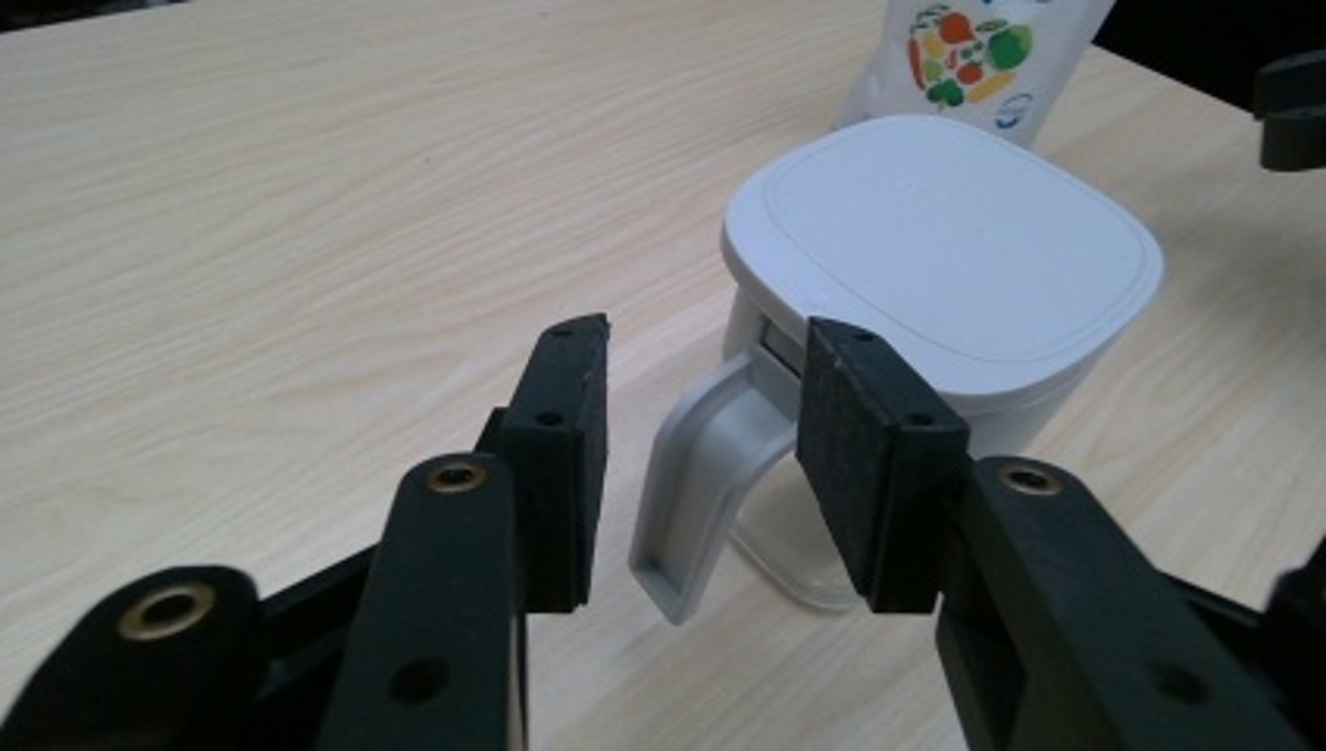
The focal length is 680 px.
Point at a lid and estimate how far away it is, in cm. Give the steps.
Location: (914, 233)
Edge pixels: (754, 178), (1114, 331)
Apparent size = √((1114 − 754)² + (331 − 178)²) = 391 px
Actual size ≈ 7.6 cm
Distance = focal length × actual size ÷ apparent size = 680 × 7.6 ÷ 391 = 13.2 cm
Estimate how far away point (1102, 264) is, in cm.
13.7
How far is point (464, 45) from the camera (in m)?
0.412
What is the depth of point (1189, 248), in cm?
33.8
